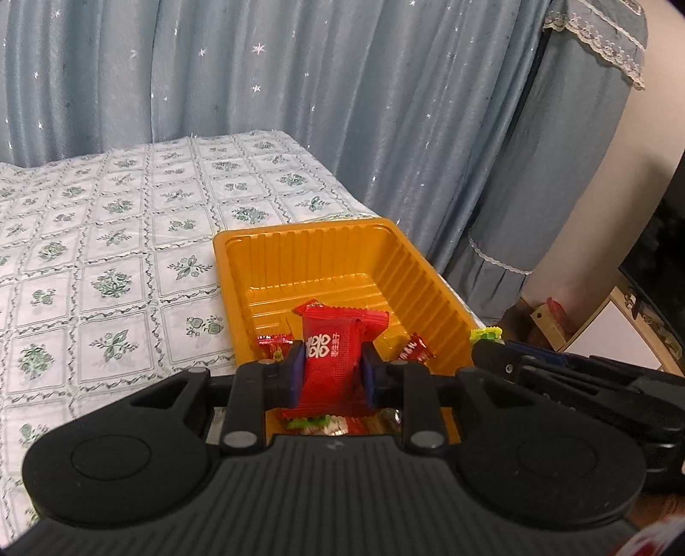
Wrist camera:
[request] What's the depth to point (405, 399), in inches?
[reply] Approximately 3.1 in.
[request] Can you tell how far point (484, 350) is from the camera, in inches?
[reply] Approximately 7.0 in.
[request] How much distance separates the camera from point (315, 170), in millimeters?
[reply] Approximately 591 mm.
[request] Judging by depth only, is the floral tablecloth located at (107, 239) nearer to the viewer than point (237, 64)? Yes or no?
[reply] Yes.
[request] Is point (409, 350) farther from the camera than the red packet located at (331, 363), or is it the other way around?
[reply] Point (409, 350).
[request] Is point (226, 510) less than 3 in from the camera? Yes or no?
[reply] Yes.
